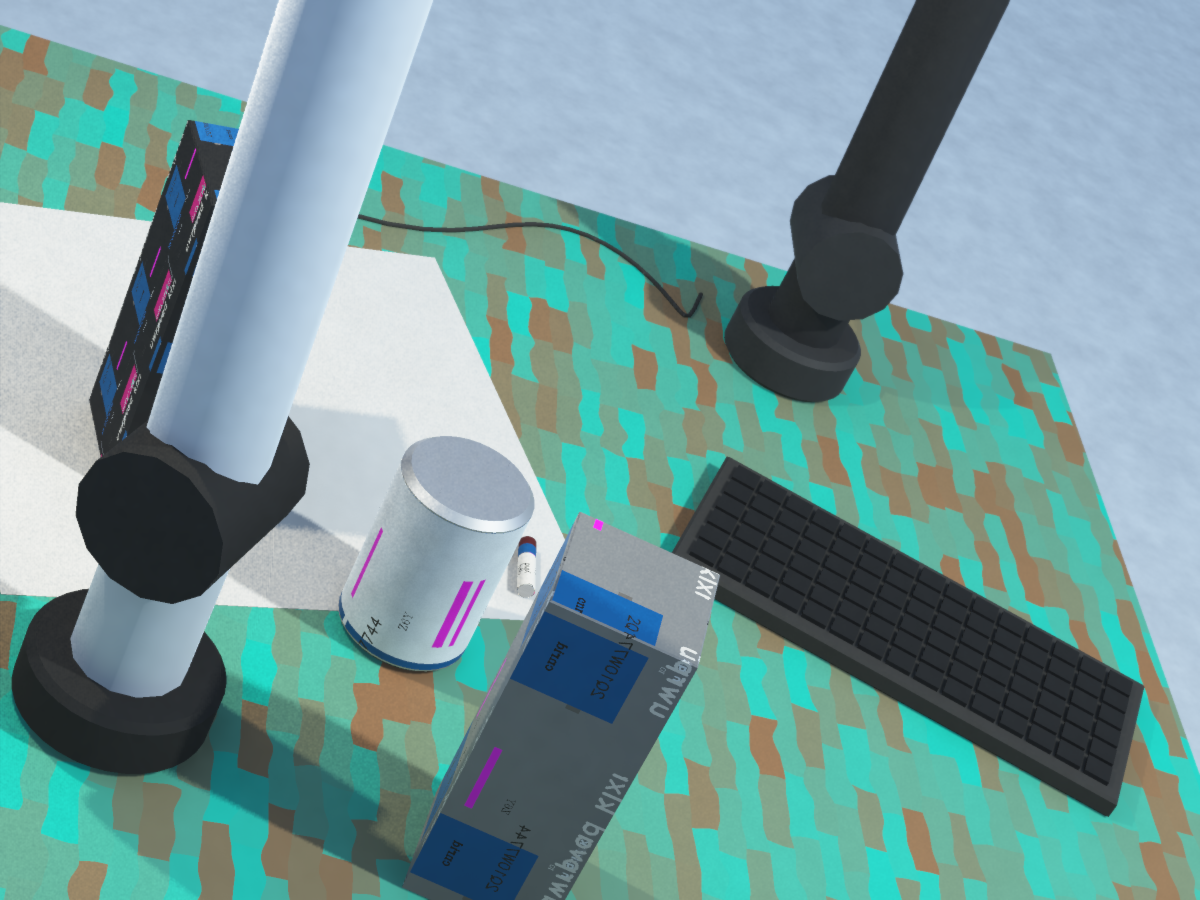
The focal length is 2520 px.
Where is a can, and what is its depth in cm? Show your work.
Position in the image: (435, 553)
Opposite edges: (381, 660), (486, 446)
Span in pixels = sqrt((486 - 381)^2 + (660 - 446)^2) = 238 px
Actual span ≈ 12.7 cm
Depth = focal length * actual span / span in pixels = 2520 * 12.7 / 238 = 134.5 cm
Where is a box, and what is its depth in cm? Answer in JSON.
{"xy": [566, 720], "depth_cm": 115.0}
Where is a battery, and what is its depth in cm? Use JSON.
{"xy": [526, 567], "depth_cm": 144.0}
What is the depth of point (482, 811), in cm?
118.8
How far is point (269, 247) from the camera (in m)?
1.057
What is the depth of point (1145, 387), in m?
3.944
